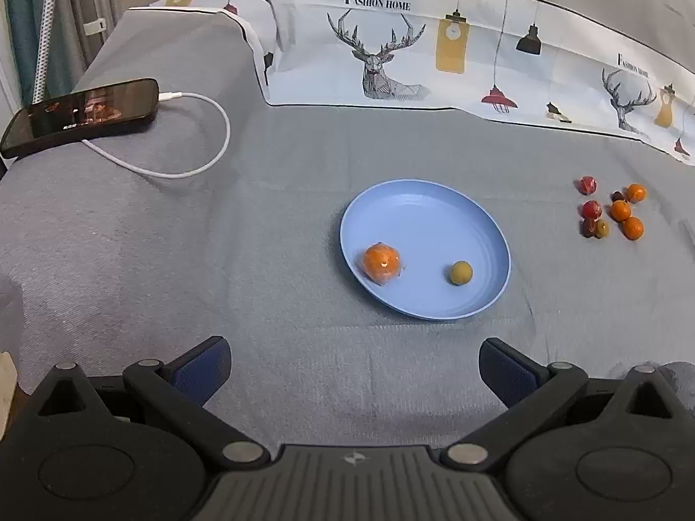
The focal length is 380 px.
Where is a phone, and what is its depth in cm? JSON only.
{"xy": [81, 115], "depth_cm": 26.4}
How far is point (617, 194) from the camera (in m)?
0.57
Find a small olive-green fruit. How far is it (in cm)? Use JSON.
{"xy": [461, 272], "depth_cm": 40.8}
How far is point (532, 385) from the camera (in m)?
0.10
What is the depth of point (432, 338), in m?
0.38
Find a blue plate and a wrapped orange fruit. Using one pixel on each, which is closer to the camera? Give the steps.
Blue plate: pixel (422, 213), depth: about 47.3 cm
Wrapped orange fruit: pixel (381, 262), depth: about 39.0 cm
Comparison: 39.0 < 47.3
Closer to the camera: wrapped orange fruit
